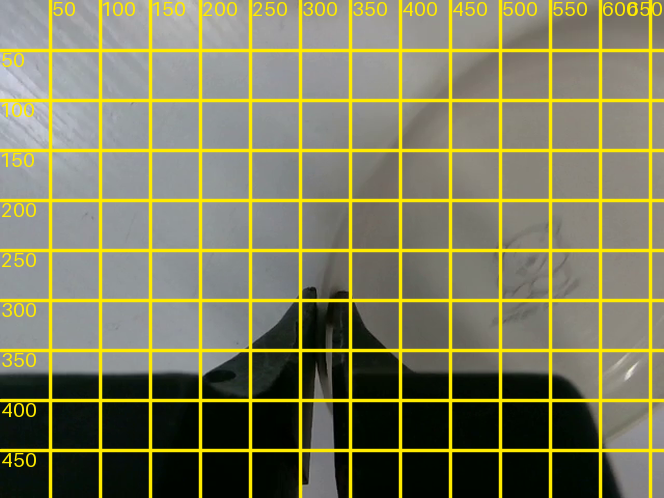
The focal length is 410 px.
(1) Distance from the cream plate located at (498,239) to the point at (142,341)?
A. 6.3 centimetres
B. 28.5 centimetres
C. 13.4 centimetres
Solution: C.
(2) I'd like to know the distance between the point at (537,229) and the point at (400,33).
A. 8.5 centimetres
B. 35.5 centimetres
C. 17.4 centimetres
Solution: A.
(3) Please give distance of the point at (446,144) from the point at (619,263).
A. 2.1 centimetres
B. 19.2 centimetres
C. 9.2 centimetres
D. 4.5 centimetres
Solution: C.
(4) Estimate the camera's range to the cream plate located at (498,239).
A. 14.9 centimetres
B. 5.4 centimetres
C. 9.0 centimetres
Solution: A.
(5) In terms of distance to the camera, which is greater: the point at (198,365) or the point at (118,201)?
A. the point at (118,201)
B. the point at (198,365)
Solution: B.
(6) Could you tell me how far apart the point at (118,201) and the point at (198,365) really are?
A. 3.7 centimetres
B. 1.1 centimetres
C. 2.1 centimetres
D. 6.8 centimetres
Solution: D.
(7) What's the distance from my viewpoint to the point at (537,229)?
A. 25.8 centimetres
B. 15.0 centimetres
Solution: B.
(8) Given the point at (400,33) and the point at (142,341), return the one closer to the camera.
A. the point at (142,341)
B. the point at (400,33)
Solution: B.
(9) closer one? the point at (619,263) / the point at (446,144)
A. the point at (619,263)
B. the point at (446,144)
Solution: B.
